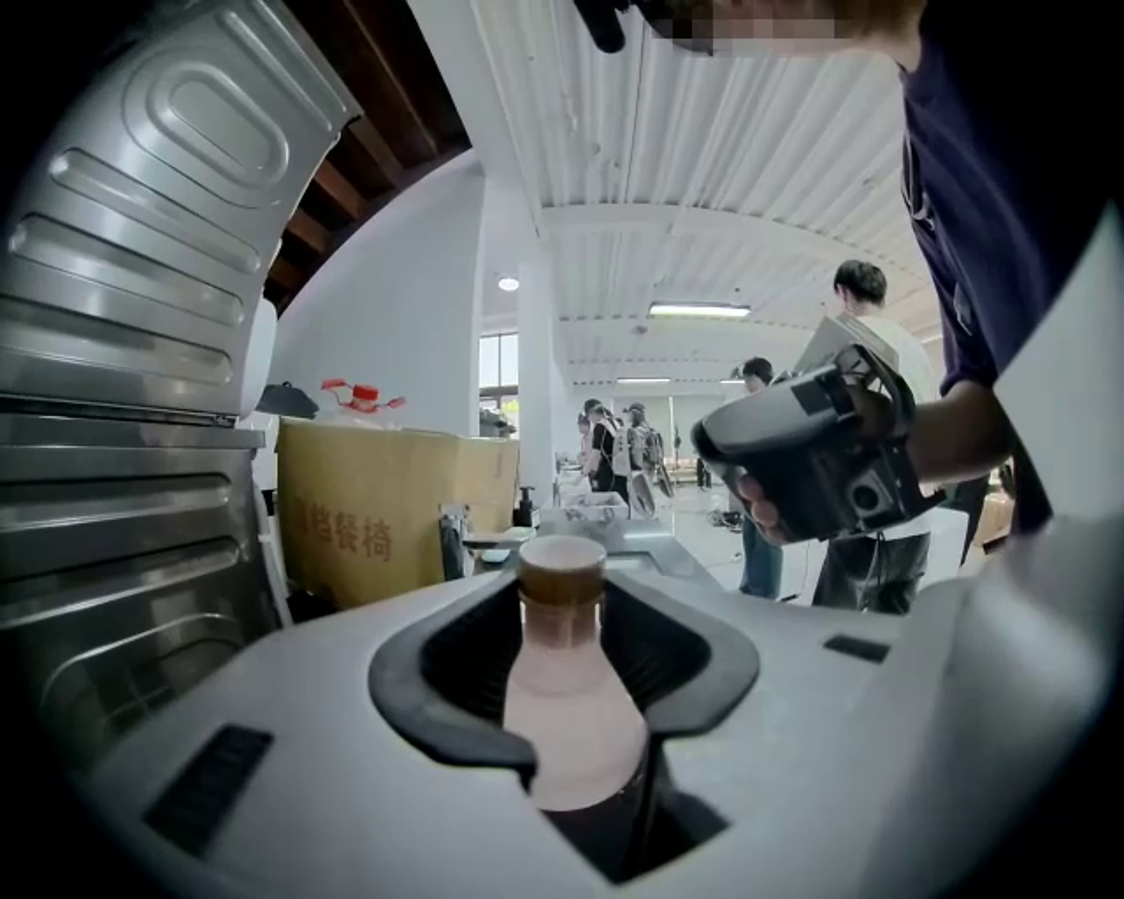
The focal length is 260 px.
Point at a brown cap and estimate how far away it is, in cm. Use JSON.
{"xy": [559, 569], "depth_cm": 9.5}
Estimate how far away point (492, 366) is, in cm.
412.3
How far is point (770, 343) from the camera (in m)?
3.842
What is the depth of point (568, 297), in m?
3.026
